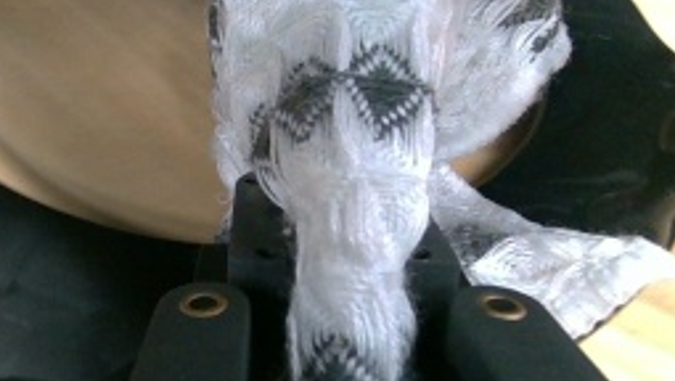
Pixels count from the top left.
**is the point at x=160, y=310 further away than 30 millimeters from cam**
Yes.

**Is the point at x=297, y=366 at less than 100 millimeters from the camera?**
Yes.

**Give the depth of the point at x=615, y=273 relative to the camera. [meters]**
Looks like 0.118 meters.

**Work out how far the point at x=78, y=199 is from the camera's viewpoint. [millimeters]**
Approximately 126 millimeters.

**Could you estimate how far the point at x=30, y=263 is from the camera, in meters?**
That's 0.095 meters.

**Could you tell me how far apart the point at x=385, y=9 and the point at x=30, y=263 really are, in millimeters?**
Best guess: 73 millimeters.

